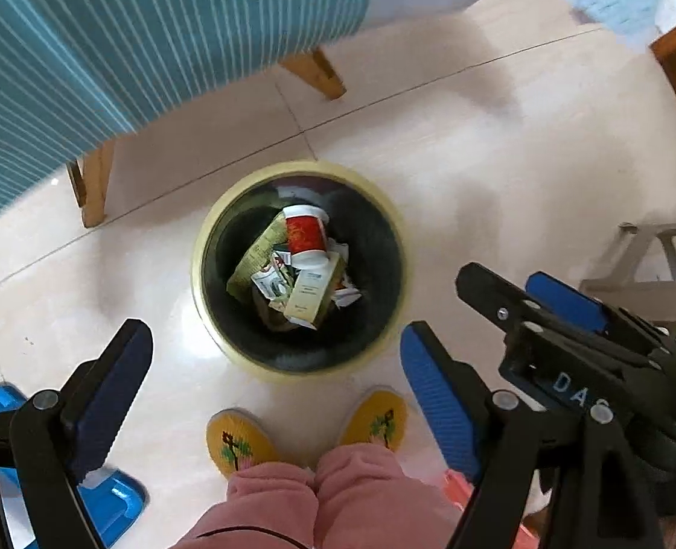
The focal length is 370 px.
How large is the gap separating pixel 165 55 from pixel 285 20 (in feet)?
0.141

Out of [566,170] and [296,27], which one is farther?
[566,170]

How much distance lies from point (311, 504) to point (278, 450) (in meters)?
0.170

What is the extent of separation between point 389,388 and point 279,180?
448mm

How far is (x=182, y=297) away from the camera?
60.8 cm

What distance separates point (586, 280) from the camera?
763 mm

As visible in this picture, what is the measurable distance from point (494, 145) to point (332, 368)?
0.594 metres

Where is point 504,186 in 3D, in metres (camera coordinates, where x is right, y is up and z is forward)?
(0.360, 0.173, 0.718)

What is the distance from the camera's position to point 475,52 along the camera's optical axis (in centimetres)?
71.5

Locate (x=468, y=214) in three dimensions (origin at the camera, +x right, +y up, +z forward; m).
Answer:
(0.262, 0.111, 0.701)

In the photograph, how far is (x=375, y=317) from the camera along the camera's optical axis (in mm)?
483

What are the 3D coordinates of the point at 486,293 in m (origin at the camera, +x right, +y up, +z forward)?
(0.072, -0.011, 0.170)

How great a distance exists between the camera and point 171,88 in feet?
0.349

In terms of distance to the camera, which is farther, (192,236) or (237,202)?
(192,236)

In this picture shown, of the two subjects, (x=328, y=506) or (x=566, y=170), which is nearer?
(x=328, y=506)

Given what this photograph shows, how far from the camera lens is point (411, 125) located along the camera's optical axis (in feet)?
2.235

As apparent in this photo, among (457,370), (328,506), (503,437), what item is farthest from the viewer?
(328,506)

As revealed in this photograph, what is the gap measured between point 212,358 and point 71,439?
58.5 centimetres

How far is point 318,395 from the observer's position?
652mm

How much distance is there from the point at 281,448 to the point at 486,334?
45.2 cm

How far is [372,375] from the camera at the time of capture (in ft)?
2.196

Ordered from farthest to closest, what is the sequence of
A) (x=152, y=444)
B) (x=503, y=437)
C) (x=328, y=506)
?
(x=152, y=444)
(x=328, y=506)
(x=503, y=437)

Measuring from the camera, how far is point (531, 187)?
73.2 cm
